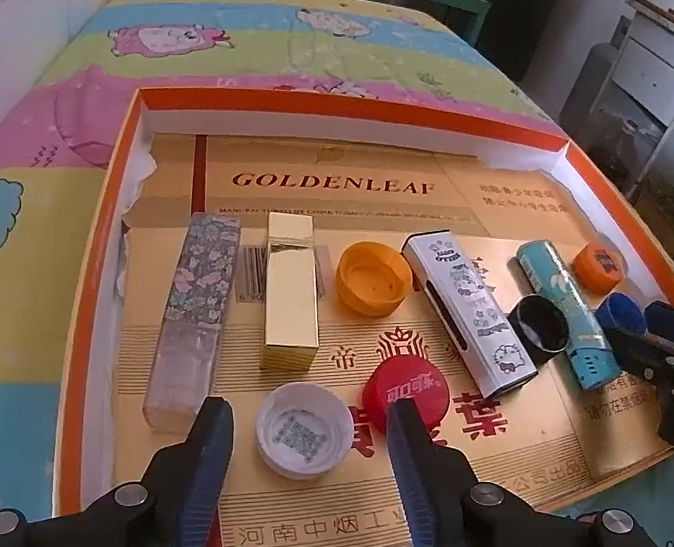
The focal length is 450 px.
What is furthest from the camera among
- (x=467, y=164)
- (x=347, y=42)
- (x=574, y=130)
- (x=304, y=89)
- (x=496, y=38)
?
(x=496, y=38)

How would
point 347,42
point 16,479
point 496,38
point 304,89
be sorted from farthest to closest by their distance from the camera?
point 496,38 → point 347,42 → point 304,89 → point 16,479

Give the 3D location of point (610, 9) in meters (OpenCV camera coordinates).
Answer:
(1.322, -1.274, 1.561)

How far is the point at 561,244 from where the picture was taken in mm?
245

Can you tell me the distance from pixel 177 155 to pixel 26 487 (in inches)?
7.08

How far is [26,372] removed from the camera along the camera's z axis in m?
0.127

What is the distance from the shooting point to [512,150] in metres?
0.292

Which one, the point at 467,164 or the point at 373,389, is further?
the point at 467,164

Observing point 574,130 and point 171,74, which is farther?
point 574,130

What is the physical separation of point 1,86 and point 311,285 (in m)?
0.273

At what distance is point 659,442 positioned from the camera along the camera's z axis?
0.548 feet

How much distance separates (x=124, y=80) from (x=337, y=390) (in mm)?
275

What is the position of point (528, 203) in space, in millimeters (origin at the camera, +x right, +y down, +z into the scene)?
(126, -46, 271)

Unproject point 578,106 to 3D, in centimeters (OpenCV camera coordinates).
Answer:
(98.0, -68.2, 152.5)

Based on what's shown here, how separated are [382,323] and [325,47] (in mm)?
327

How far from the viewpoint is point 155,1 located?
0.453m

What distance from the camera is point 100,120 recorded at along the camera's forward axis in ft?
0.781

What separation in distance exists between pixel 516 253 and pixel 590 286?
52mm

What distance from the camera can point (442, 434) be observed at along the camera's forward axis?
5.95 inches

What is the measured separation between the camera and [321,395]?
137 millimetres

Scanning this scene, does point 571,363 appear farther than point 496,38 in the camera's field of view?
No

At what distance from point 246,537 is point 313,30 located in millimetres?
469

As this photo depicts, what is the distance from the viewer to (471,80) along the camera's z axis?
16.97 inches
